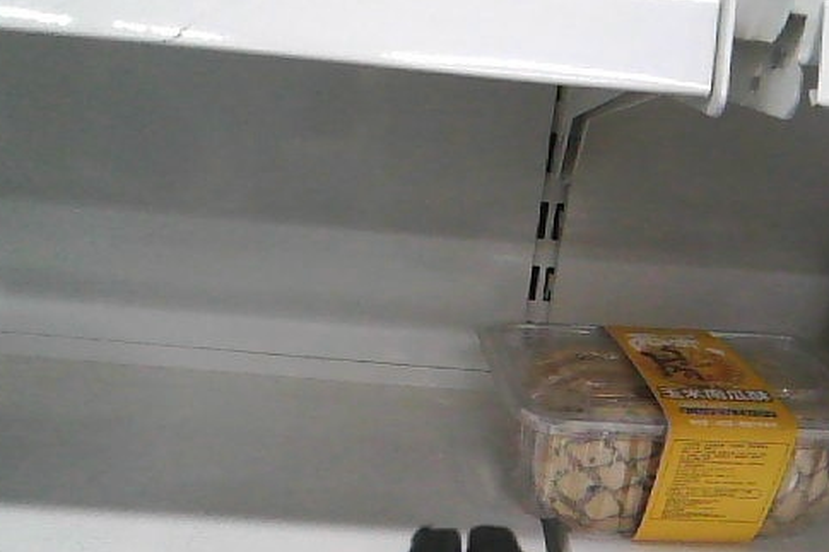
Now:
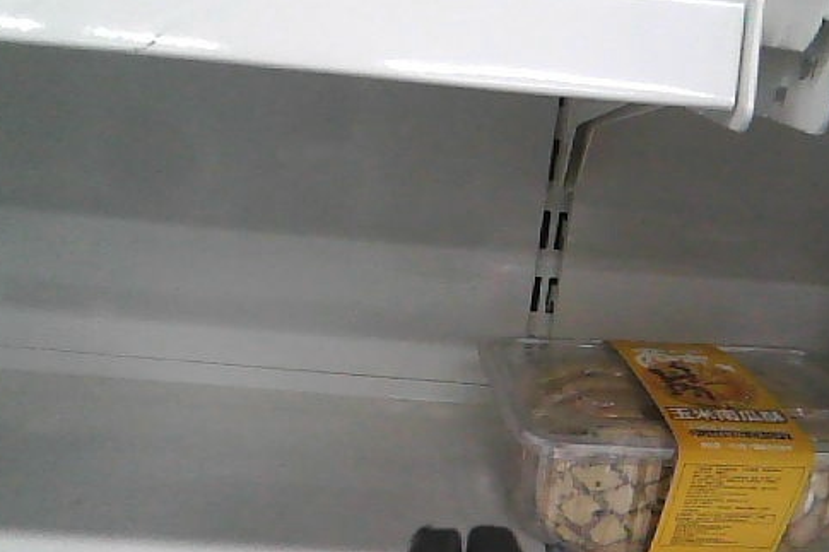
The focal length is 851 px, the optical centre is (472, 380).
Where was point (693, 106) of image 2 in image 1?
[673, 94]
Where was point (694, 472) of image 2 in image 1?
[683, 448]
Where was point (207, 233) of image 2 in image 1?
[215, 223]
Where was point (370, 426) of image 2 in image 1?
[373, 410]
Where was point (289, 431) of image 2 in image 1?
[295, 414]
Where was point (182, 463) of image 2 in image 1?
[192, 444]
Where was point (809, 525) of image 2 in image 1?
[794, 501]
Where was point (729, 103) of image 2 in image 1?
[705, 90]
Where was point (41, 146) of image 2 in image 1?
[56, 138]
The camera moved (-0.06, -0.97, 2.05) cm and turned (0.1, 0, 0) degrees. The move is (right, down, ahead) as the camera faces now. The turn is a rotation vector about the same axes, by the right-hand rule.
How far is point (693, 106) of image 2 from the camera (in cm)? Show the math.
Match in image 1: (673, 94)
Lens distortion: small
Without the rotation = (673, 94) rotated by (-0.1, 0, 0) degrees = (673, 96)
Disparity in x = 673 - 693 = -20 px
Pixels from centre = 673 - 472 = 201 px
Depth = (focal length * move right - pixels from centre * move ahead) / disparity = (851 * (-0.06) - 201 * 2.05) / (-20) = (-51.06 - 412.05) / (-20) = -463.11 / (-20) = 23.2 cm
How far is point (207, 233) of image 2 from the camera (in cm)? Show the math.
Match in image 1: (215, 223)
Lens distortion: small
Without the rotation = (215, 223) rotated by (-0.1, 0, 0) degrees = (215, 225)
Disparity in x = 215 - 207 = 8 px, too small to triangulate
Depth ≈ 60.3 cm
